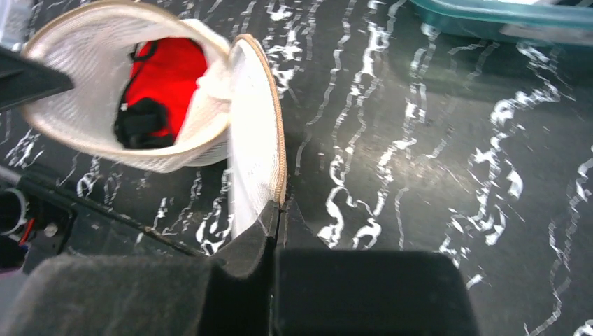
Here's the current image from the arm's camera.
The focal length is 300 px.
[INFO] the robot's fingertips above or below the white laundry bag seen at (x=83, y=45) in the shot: below
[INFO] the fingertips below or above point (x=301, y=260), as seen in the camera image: above
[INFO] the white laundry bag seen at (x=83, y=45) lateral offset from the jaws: left: 7.1 inches
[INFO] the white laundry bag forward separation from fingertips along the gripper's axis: 6.9 inches
